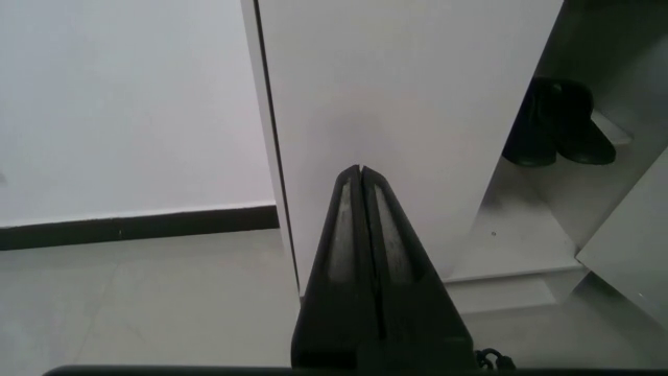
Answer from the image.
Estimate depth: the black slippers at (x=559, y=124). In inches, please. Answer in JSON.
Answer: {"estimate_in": 15.7}
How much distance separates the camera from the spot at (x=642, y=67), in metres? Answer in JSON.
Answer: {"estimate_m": 0.390}
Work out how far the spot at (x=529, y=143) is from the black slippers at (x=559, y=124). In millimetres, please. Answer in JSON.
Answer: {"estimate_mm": 65}
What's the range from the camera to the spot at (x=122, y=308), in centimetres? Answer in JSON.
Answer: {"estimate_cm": 57.6}
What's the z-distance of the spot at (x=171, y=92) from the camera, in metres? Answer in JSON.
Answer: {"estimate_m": 0.487}
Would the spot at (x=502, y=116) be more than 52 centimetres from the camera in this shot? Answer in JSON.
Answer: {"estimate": false}
